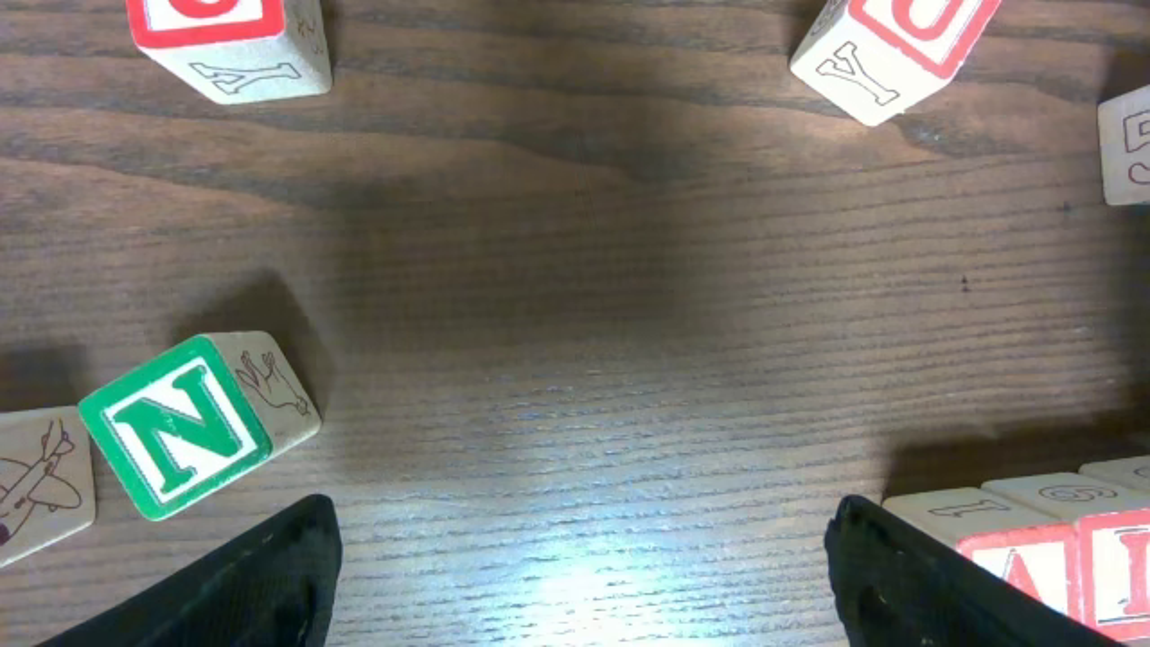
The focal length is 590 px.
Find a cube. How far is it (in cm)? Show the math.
Pixel: (45, 452)
Edge pixels: (47, 408), (47, 545)
Size in the image = 545 − 408 = 137 px
True size ≈ 3.0 cm
Depth = focal length × true size / size in the image = 590 × 3.0 / 137 = 12.9 cm
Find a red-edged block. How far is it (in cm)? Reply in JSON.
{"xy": [1111, 532], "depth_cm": 13.7}
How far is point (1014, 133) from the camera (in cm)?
16.6
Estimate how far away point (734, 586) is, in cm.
16.0
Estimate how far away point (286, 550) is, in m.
0.082
